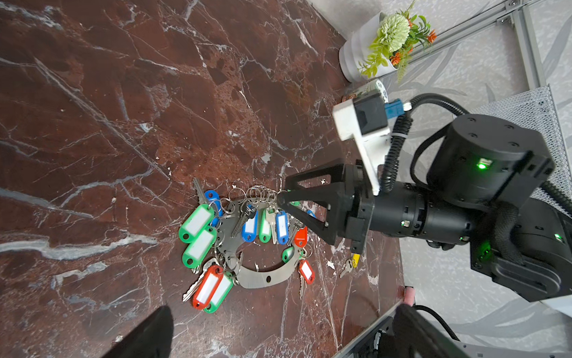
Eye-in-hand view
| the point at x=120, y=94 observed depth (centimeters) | 24 |
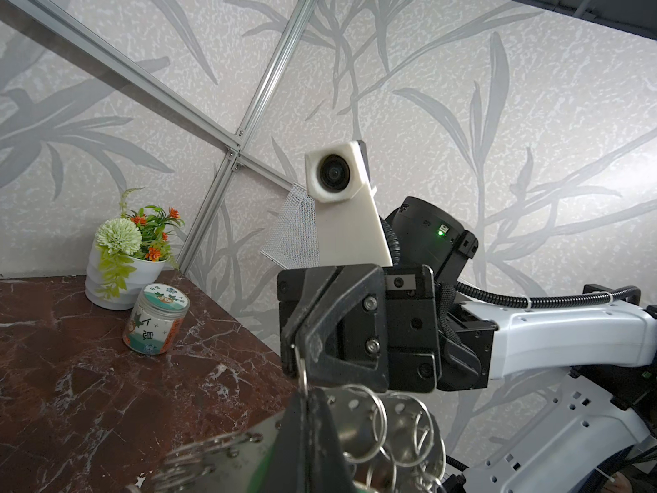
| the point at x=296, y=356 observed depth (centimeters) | 11 |
